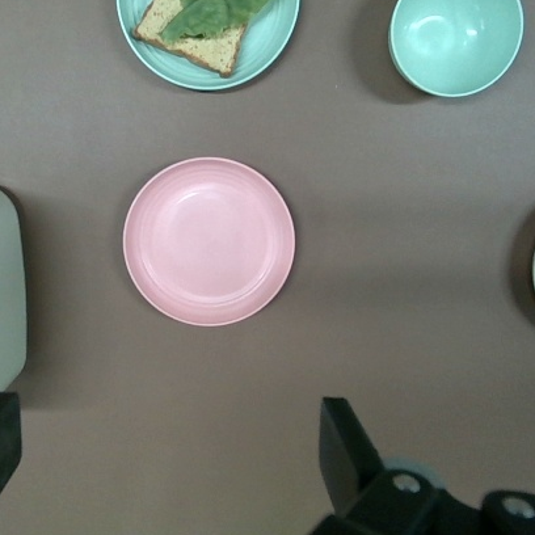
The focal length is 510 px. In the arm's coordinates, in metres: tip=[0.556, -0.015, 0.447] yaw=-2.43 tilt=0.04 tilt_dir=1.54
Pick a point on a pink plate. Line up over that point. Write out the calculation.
Pink plate: pixel (209, 234)
Where the gripper would land: (205, 241)
Offset right in the image ≈ 0.004 m
Offset up in the image ≈ 0.008 m
Image right, in the arm's axes = (cos(yaw), sin(yaw)) = (cos(-2.43), sin(-2.43)) = (-0.757, -0.653)
Image up, in the arm's axes = (-sin(yaw), cos(yaw)) = (0.653, -0.757)
Move = offset right × image right + offset up × image up = 0.004 × (-0.757, -0.653) + 0.008 × (0.653, -0.757) = (0.002, -0.009) m
Target = tip + move = (0.556, -0.015) + (0.002, -0.009) = (0.558, -0.024) m
Distance to move = √(0.002² + (-0.009)²) = 0.009 m
Lined up to begin with (within 0.02 m)? 0.009 < 0.02, so yes
